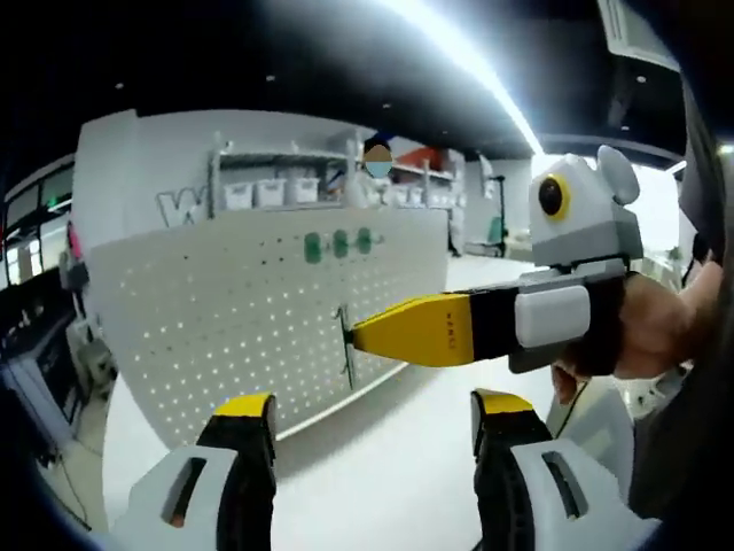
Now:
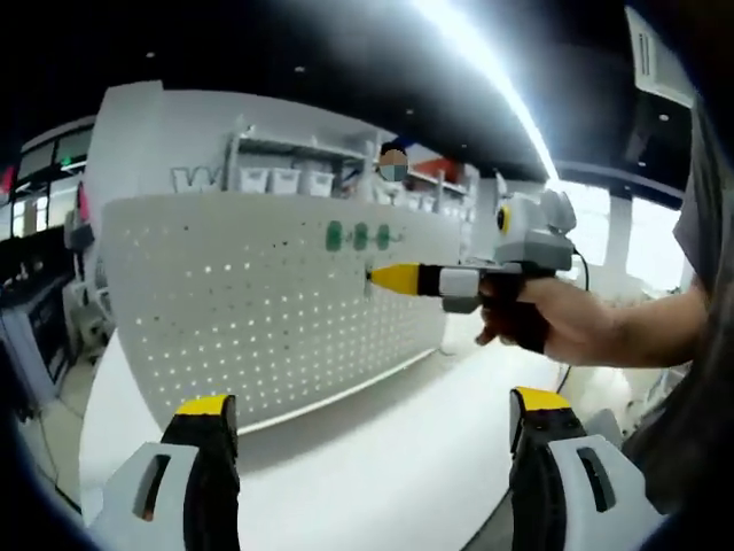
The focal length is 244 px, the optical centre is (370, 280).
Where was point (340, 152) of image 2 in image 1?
[321, 155]
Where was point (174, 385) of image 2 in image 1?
[180, 413]
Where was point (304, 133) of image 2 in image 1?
[284, 141]
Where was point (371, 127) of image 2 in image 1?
[350, 126]
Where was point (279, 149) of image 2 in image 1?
[260, 161]
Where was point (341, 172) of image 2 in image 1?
[325, 175]
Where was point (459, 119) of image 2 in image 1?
[437, 107]
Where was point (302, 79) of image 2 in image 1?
[275, 88]
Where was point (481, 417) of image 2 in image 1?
hidden
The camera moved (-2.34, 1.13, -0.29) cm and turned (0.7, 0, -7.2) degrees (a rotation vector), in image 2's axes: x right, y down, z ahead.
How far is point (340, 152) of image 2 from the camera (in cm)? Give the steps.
Same point in image 1: (321, 155)
Lens distortion: too large to triangulate
Depth ≈ 245.2 cm
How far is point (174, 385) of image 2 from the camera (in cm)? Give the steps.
Same point in image 1: (180, 413)
Lens distortion: too large to triangulate
Depth ≈ 22.9 cm
